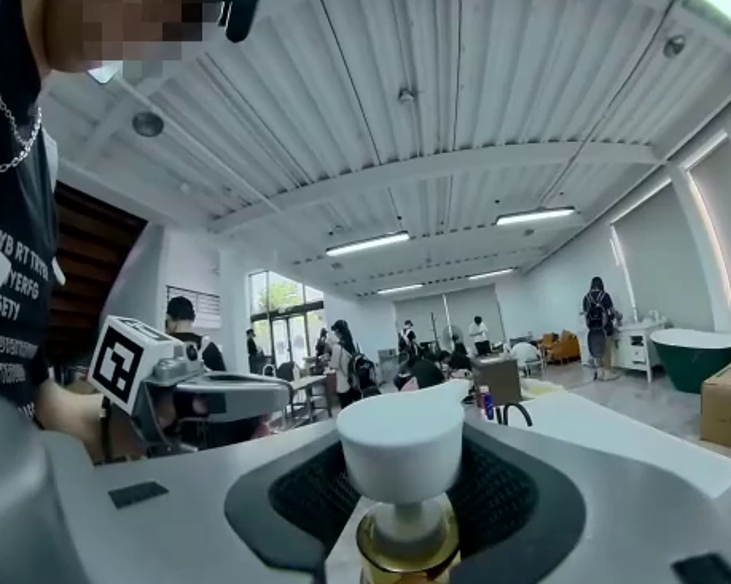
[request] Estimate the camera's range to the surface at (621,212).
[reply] 8.1 ft
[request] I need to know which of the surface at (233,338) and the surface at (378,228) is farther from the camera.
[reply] the surface at (378,228)
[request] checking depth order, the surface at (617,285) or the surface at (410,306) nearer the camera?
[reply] the surface at (617,285)
